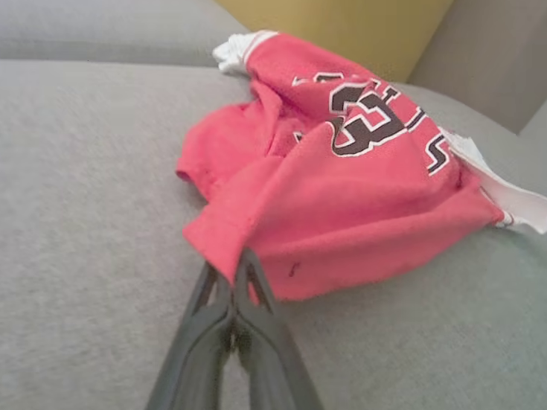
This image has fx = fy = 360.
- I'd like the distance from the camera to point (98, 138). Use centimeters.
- 23.3 centimeters
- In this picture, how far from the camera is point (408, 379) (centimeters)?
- 18.4 centimeters
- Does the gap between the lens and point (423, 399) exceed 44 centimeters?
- no
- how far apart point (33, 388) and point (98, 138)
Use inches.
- 6.4 inches
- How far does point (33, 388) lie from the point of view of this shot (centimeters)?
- 11.7 centimeters
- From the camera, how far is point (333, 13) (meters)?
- 0.649 meters
